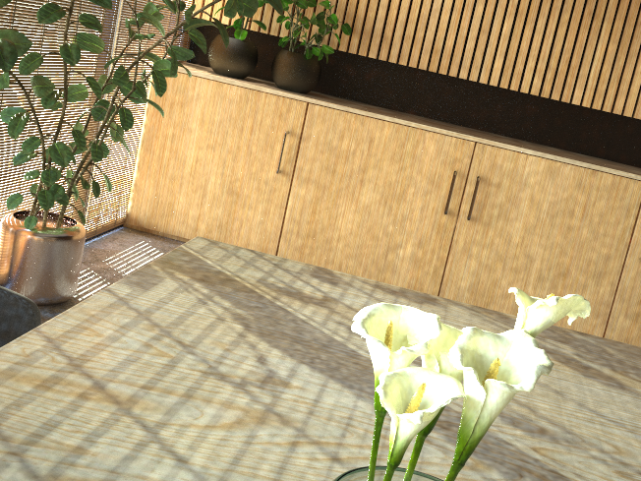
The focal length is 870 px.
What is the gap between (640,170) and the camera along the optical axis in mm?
6388

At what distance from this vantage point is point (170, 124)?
255 inches

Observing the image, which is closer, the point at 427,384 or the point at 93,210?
the point at 427,384

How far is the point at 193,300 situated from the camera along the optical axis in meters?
2.47

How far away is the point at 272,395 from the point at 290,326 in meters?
0.49

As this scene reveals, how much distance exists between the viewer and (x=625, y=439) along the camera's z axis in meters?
2.12

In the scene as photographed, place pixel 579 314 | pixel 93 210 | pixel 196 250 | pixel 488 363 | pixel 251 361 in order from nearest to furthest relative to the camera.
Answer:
pixel 488 363 < pixel 579 314 < pixel 251 361 < pixel 196 250 < pixel 93 210

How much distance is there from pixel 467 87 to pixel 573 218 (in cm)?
144

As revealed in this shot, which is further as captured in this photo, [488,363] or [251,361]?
[251,361]

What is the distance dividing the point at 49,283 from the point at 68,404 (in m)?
3.15

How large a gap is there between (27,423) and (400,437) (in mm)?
869

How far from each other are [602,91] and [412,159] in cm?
159

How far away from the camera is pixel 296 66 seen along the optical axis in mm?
6356

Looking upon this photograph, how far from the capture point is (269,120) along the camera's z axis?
6.34 meters

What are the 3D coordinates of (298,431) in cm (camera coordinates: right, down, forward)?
(-4, 39, 181)

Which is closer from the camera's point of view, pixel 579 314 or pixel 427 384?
pixel 427 384

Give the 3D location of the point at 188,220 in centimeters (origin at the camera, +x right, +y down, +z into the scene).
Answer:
(-98, -15, 660)

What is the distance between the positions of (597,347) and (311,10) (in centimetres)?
455

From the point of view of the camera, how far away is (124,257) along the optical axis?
19.6 feet

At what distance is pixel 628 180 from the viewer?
5946mm

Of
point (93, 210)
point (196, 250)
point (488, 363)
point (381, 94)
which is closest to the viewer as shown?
point (488, 363)

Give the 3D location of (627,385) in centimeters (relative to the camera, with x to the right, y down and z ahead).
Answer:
(90, 43, 253)

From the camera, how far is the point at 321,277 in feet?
9.75
